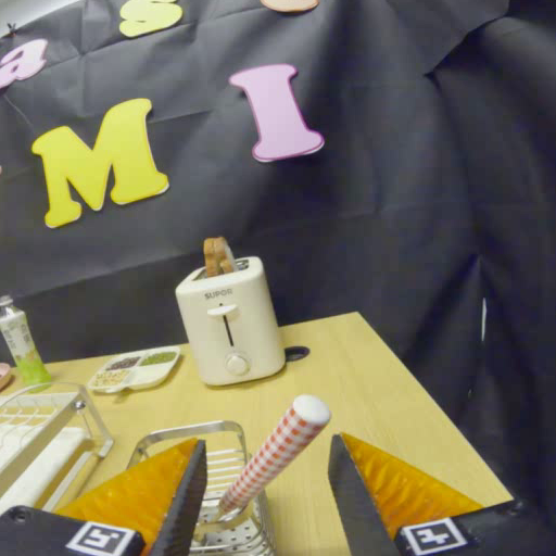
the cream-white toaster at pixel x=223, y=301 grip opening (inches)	4.6
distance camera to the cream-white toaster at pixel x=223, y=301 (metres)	0.426
